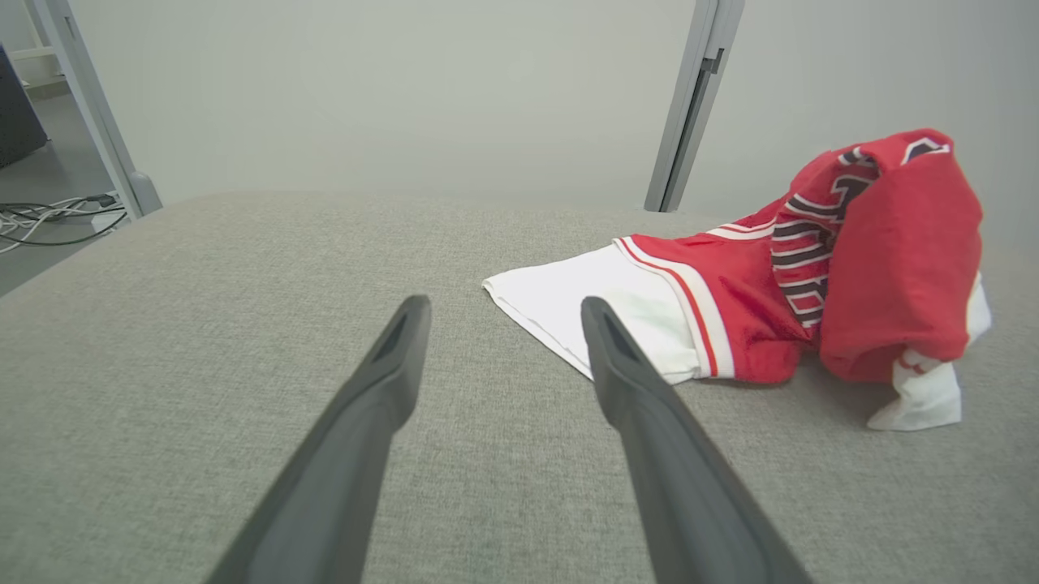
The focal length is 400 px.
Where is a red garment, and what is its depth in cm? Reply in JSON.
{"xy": [860, 248], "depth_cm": 17.3}
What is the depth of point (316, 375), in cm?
20.2
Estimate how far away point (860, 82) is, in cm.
58.3
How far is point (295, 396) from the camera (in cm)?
19.2
